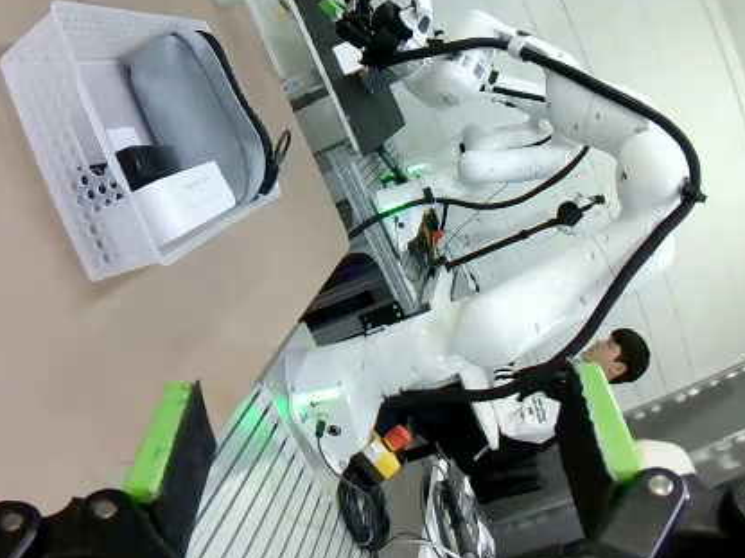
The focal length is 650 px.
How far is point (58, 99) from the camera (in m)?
0.45
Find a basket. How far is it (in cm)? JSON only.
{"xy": [67, 70], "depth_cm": 44.0}
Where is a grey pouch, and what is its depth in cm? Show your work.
Location: (198, 112)
Endpoints: (149, 44), (266, 193)
Span in the image = √((266 − 149)² + (193 − 44)²) = 189 px
True span ≈ 19.6 cm
Distance from the camera = focal length × true span / span in the image = 650 × 19.6 / 189 = 67.4 cm
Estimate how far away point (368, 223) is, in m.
2.11
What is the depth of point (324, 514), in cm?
92.8
